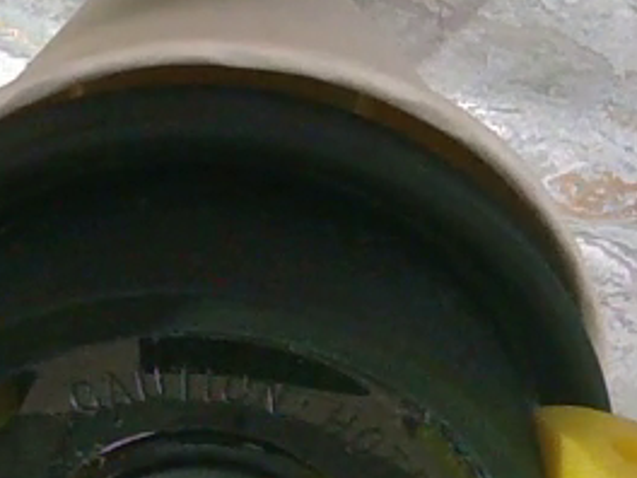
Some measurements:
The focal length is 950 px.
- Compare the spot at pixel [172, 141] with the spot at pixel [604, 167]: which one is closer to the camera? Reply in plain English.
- The spot at pixel [172, 141] is nearer the lens.
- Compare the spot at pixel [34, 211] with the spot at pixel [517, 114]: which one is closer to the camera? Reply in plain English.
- The spot at pixel [34, 211] is nearer the lens.
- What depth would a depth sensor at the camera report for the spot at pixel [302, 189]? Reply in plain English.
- Looks like 0.09 m.
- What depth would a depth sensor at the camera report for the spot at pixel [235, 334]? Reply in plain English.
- 0.08 m or so.
